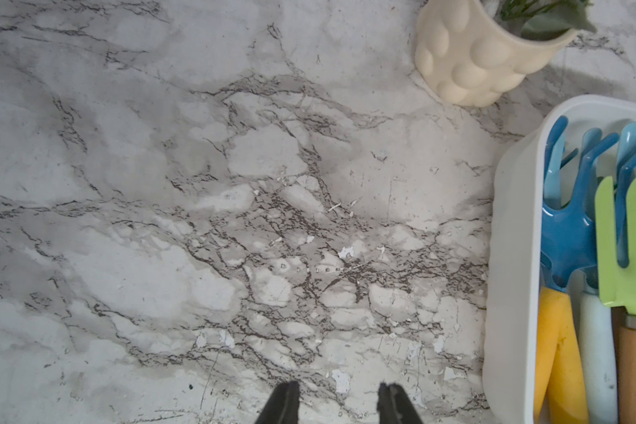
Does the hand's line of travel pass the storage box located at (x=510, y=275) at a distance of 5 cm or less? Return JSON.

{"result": false}

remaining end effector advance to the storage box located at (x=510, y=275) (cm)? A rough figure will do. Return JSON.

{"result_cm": 12}

